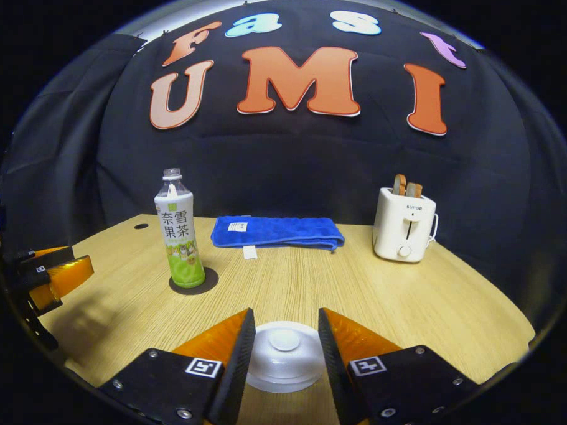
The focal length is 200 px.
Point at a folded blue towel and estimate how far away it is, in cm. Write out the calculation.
Position in the image: (277, 232)
Edge pixels: (213, 230), (342, 235)
Apparent size = sqrt((342 - 213)**2 + (235 - 230)**2) = 129 px
Actual size ~ 36.7 cm
Depth = focal length * actual size / apparent size = 200 * 36.7 / 129 = 56.9 cm
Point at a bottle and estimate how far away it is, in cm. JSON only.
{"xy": [178, 232], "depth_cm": 26.2}
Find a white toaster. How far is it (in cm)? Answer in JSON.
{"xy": [404, 224], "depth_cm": 40.7}
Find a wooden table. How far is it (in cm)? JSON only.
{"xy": [394, 300], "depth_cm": 29.7}
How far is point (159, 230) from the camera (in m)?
0.59
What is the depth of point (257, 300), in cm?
30.5
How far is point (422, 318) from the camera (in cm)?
23.5
